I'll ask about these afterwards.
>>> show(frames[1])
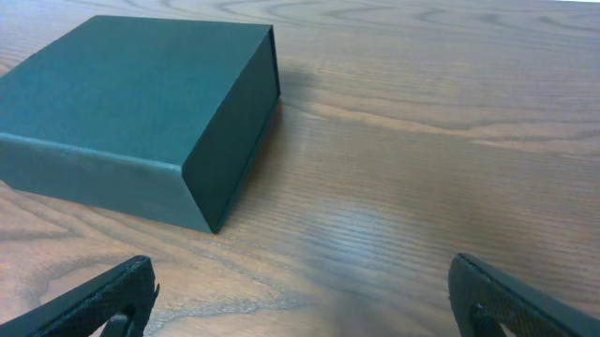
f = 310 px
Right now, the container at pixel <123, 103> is 19.3 cm from the gripper tips.
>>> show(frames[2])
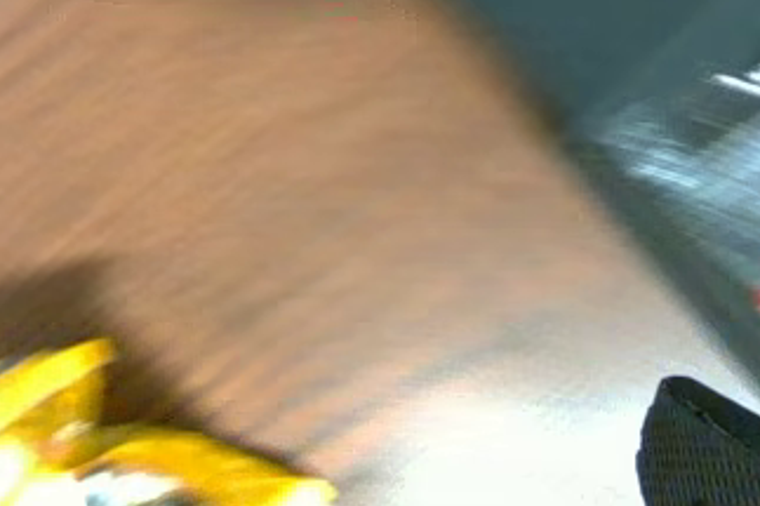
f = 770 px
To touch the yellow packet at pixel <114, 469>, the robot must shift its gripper 5.4 cm left, 13.0 cm down and 10.4 cm forward.
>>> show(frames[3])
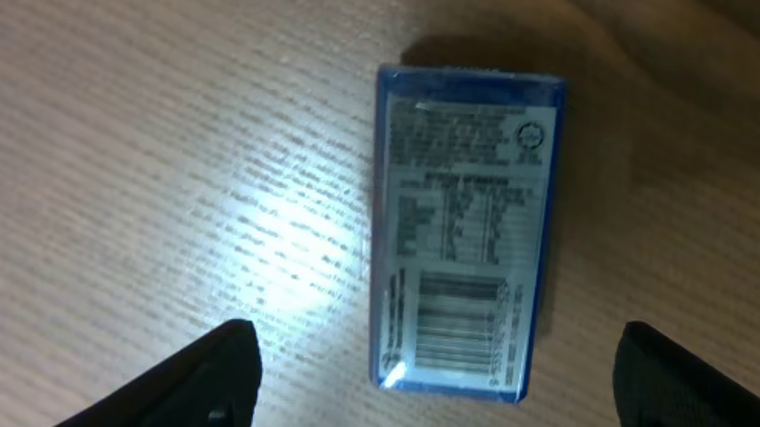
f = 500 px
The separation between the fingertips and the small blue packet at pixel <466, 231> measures 2.7 cm.
